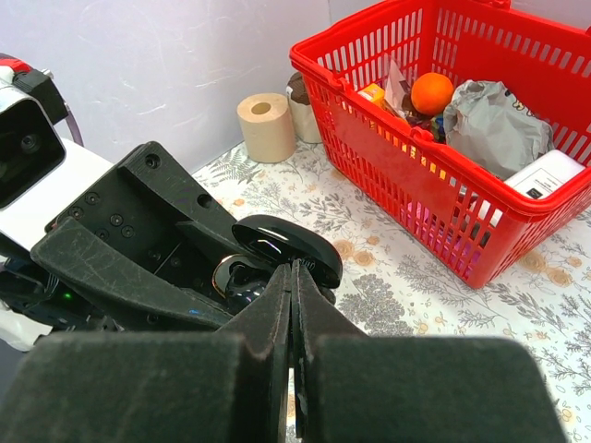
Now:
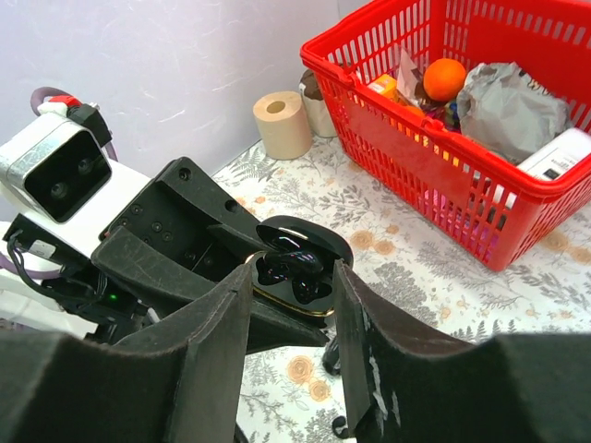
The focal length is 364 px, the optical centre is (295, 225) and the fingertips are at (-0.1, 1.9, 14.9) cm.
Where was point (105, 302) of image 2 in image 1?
[57, 301]
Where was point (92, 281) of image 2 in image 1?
[43, 278]
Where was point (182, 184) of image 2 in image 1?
[149, 172]
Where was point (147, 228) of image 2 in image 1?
[104, 221]
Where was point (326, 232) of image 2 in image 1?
[310, 235]
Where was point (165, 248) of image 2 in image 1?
[125, 245]
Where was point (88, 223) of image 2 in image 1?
[33, 212]
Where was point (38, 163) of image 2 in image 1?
out of view
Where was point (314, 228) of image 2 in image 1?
[297, 230]
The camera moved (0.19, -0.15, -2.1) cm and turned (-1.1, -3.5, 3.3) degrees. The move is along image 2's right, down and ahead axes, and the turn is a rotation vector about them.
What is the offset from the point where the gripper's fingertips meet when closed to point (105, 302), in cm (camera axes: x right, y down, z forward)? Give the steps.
Same point in image 1: (57, 301)
Lens distortion: small, but the parallax is too slight for a reliable depth
Estimated depth ≈ 30.4 cm
Right of the camera = (x - centre x) × depth / focal length = (105 - 295) × 30.4 / 364 = -15.9 cm
Down from the camera = (y - centre y) × depth / focal length = (302 - 225) × 30.4 / 364 = 6.4 cm
Offset = (right, down, depth) - fingertips = (-15.9, 6.4, 30.4) - (-0.1, 1.9, 14.9) = (-15.8, 4.5, 15.5) cm
Is that point where the fingertips would close? no
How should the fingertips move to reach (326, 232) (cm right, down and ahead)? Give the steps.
Same point in image 1: (310, 235)
Lens distortion: small
Corrected for the turn = (310, 235) rotated by (1.1, 3.5, -3.3) degrees = (333, 227)
Disparity in x = 333 - 326 = 7 px, too small to triangulate
Estimated depth ≈ 17.3 cm
Right of the camera = (x - centre x) × depth / focal length = (326 - 295) × 17.3 / 364 = 1.5 cm
Down from the camera = (y - centre y) × depth / focal length = (232 - 225) × 17.3 / 364 = 0.3 cm
Offset = (right, down, depth) - fingertips = (1.5, 0.3, 17.3) - (-0.1, 1.9, 14.9) = (1.6, -1.6, 2.4) cm
Is that point where the fingertips would close? no
